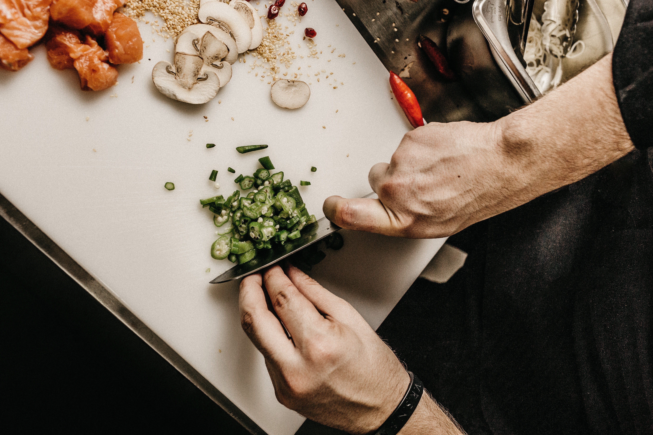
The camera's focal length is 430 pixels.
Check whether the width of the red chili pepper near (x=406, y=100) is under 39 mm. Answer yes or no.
yes
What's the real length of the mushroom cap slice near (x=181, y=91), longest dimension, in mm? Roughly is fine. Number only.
58
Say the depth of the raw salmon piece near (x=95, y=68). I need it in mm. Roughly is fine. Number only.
345
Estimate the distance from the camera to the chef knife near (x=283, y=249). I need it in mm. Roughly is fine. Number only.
376
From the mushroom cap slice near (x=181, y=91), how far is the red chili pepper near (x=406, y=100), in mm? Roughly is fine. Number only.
215
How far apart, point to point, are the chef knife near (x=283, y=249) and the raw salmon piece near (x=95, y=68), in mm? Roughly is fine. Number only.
213
